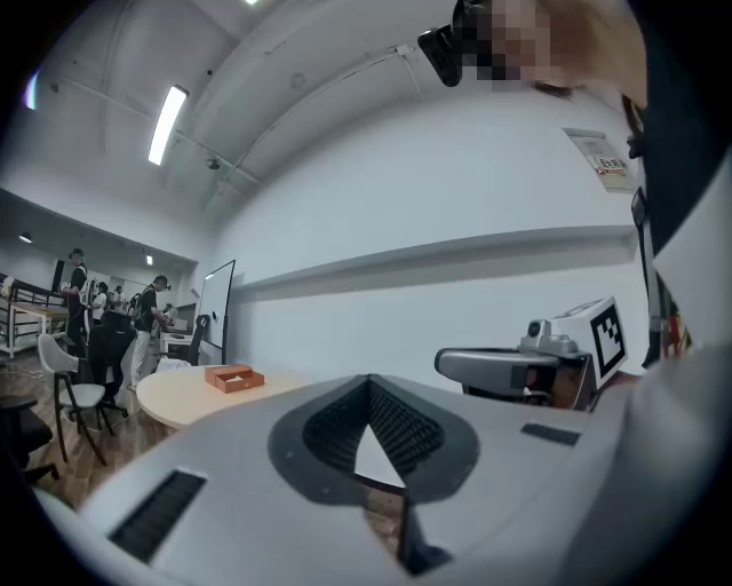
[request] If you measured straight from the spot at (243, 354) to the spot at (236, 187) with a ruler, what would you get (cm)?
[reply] 249.8
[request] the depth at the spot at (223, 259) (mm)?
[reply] 2125
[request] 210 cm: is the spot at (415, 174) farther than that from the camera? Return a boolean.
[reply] false
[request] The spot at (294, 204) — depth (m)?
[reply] 1.439
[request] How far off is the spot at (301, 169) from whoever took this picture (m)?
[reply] 1.573
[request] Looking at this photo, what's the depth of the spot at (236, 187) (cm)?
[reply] 208.9
